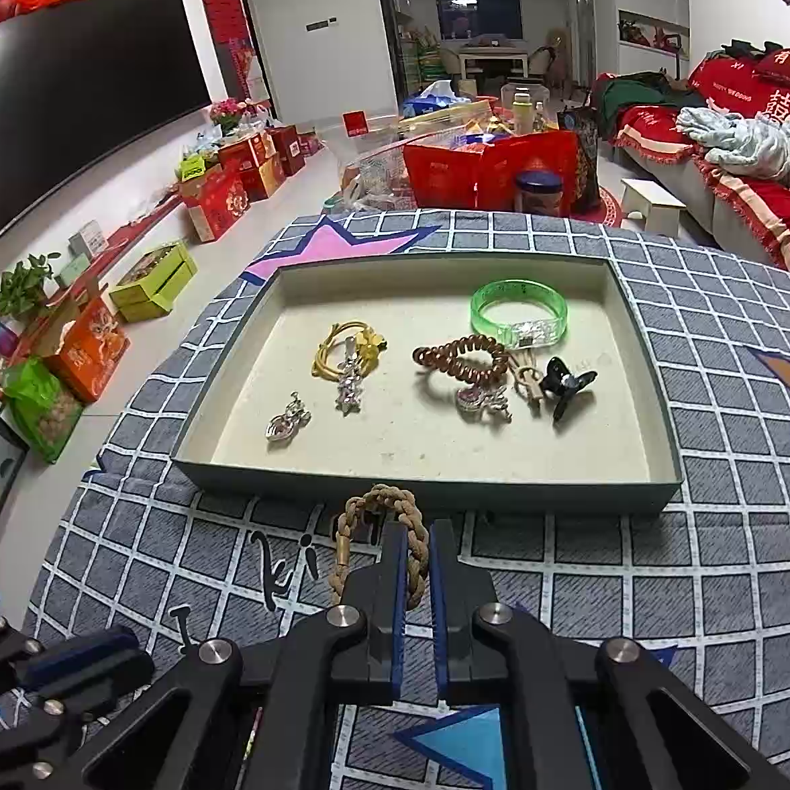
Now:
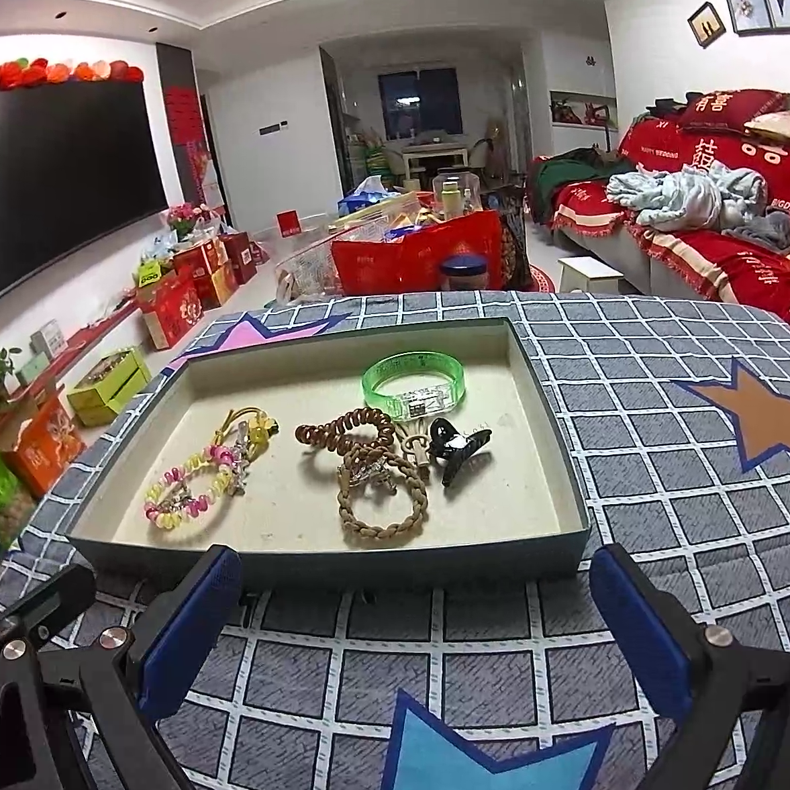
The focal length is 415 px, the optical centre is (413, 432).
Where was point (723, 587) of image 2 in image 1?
[766, 547]
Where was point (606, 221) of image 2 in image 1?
[673, 150]
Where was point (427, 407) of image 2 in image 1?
[534, 338]
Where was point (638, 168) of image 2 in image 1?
[709, 103]
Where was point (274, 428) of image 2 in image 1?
[383, 345]
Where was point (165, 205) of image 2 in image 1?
[207, 102]
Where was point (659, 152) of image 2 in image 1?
[732, 92]
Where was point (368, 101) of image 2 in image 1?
[422, 0]
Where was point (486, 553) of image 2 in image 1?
[601, 491]
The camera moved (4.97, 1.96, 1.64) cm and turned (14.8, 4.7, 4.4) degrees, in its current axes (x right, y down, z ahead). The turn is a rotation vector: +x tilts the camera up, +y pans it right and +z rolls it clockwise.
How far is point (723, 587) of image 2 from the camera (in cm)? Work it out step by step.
Same point in image 1: (766, 547)
Lens distortion: too large to triangulate
Estimated depth: about 15.0 cm
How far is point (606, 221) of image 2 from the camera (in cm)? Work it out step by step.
Same point in image 1: (673, 150)
Lens distortion: too large to triangulate
Estimated depth: about 148.9 cm
